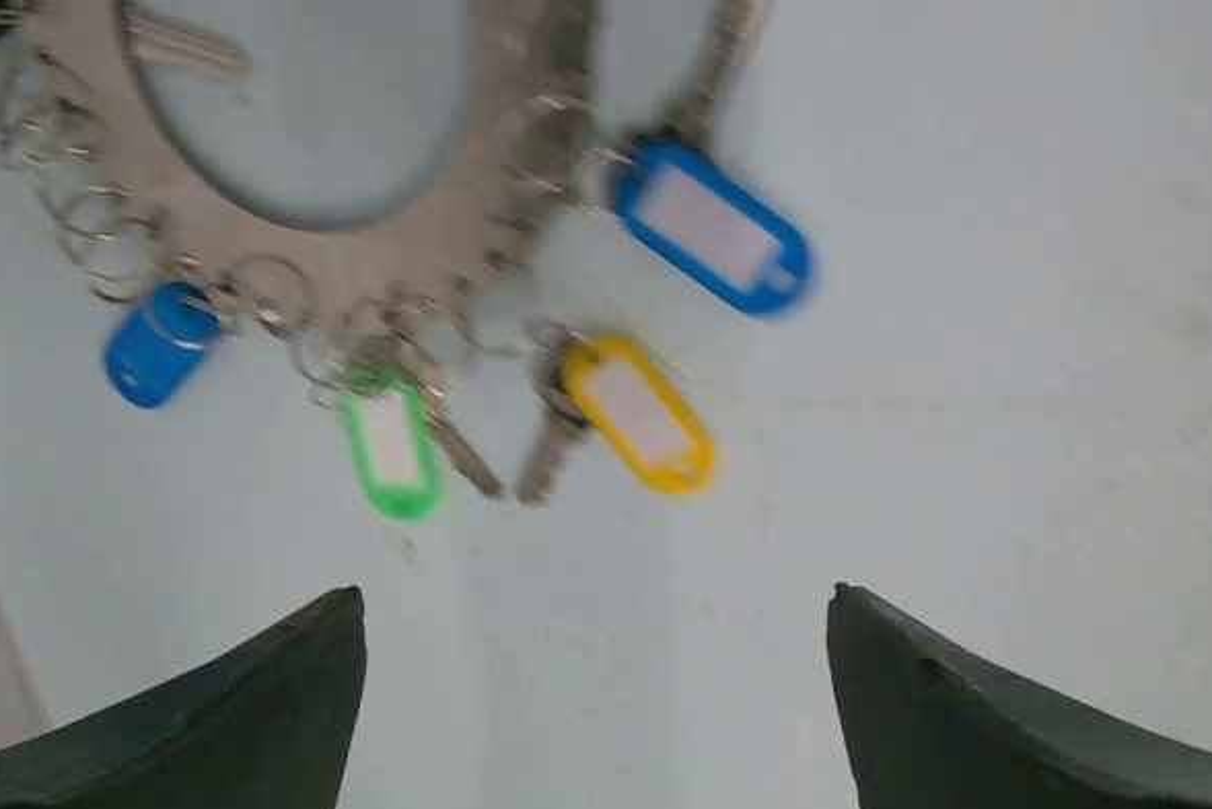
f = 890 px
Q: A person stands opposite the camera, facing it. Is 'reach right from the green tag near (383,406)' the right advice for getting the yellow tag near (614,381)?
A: no
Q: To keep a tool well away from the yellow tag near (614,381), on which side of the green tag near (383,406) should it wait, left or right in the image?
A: left
